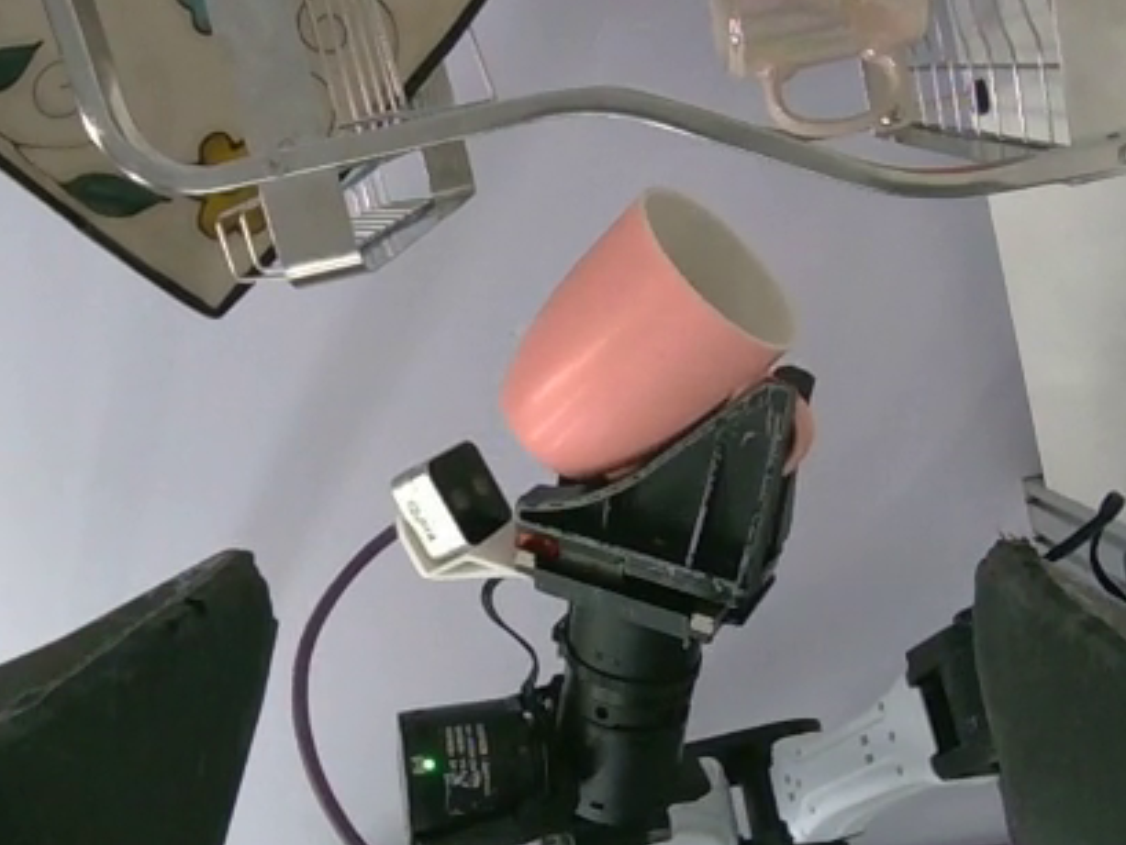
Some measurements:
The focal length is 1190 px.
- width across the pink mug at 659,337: 7cm
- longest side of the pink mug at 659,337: 12cm
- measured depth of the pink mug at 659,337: 43cm
